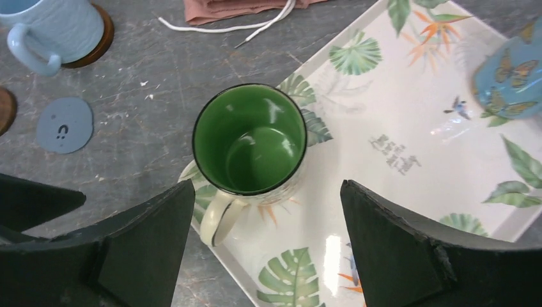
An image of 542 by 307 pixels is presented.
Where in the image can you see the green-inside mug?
(249, 137)

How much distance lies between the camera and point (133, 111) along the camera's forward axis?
0.382 metres

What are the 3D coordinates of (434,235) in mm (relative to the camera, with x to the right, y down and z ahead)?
(45, 22, 74)

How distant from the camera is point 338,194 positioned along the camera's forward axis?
32.5cm

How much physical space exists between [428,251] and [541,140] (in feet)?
1.268

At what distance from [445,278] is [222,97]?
226 mm

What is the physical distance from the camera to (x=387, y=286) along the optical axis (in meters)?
0.092

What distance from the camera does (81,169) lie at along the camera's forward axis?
1.197 feet

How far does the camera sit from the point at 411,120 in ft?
1.123

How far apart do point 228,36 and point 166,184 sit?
0.228 metres

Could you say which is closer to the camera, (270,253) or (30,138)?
(270,253)

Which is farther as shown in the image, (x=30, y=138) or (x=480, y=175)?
(x=30, y=138)

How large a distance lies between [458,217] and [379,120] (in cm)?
14.1

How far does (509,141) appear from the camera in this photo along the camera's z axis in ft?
1.077

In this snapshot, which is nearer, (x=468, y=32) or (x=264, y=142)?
(x=264, y=142)

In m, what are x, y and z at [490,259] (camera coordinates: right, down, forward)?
(0.039, 0.019, 0.049)

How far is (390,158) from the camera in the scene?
1.087ft

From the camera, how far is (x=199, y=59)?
0.395 metres

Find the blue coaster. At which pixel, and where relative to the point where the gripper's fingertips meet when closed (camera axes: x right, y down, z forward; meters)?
(64,125), offset (-0.285, -0.058, 0.232)
